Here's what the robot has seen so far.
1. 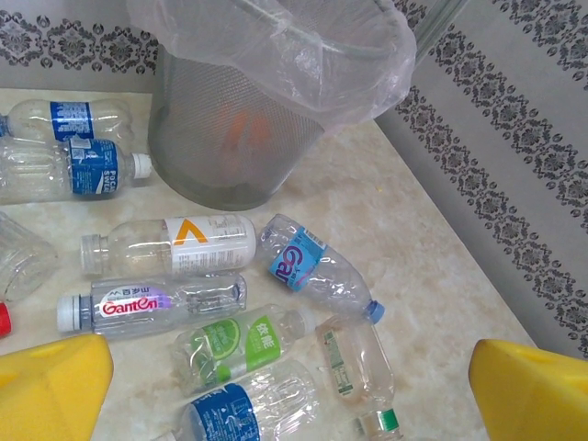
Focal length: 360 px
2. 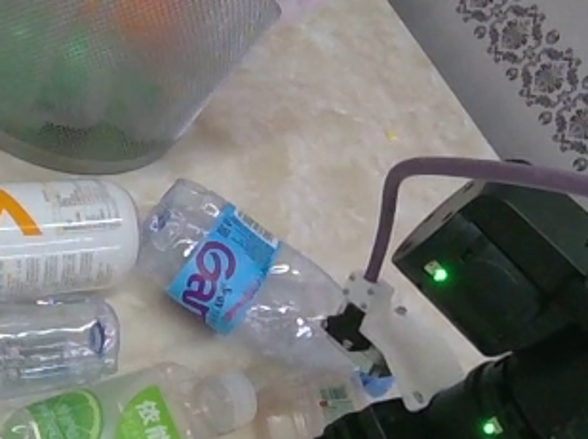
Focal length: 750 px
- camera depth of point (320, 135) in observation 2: 67.2 cm
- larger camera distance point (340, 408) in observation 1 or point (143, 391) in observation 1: point (340, 408) in observation 1
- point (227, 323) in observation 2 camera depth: 46.9 cm
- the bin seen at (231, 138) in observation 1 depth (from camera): 40.0 cm
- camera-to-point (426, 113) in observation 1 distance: 79.0 cm
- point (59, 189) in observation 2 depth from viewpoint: 41.2 cm
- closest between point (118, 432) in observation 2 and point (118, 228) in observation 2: point (118, 432) in observation 2
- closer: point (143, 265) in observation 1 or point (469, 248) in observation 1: point (143, 265) in observation 1
